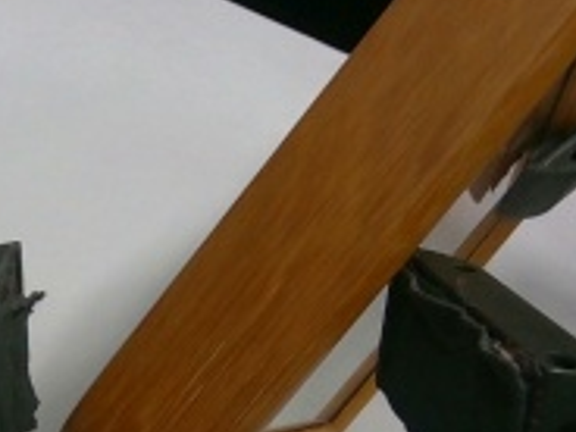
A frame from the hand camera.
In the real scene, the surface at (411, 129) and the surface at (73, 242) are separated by 21.7 centimeters, point to point.
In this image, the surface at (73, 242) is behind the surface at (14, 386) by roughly 19.5 centimeters.
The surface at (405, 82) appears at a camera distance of 9.3 centimeters.
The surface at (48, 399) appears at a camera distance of 21.7 centimeters.
